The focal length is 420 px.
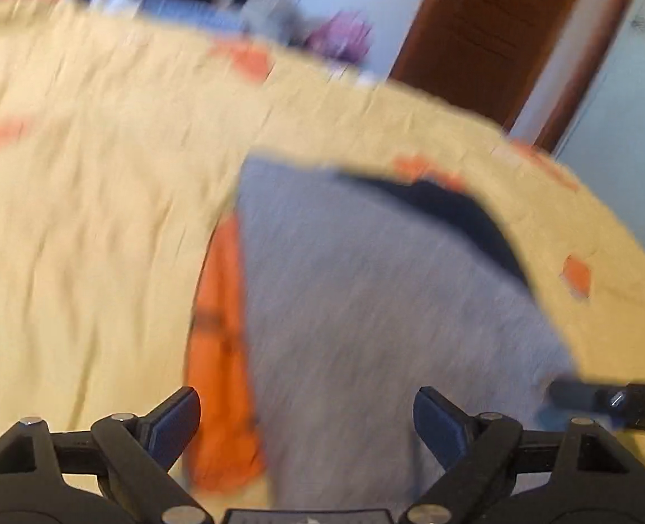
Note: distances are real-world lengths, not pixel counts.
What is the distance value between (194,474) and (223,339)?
0.221 ft

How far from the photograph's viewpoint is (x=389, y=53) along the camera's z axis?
2.26 m

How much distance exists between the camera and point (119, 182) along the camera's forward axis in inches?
10.17

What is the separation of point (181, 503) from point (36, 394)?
0.401ft

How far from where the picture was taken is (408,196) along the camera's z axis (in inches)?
12.08

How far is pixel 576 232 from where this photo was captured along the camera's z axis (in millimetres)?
528

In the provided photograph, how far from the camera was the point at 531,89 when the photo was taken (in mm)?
2377

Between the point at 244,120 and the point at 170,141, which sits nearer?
the point at 170,141

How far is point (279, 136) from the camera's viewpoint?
39.9 centimetres

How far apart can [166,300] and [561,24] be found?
9.611ft

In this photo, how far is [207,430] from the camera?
158 millimetres

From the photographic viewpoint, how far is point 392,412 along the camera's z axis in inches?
6.17

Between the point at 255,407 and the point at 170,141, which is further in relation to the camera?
the point at 170,141

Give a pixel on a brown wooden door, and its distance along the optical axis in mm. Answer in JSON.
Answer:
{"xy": [497, 15], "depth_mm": 2060}

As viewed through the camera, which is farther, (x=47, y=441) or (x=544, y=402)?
(x=544, y=402)

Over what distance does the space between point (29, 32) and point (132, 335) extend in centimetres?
53.1

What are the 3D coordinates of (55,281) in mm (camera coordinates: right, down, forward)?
(-135, 8, 181)

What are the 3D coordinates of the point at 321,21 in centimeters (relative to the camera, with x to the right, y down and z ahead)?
(0.6, -126.0, 193.3)
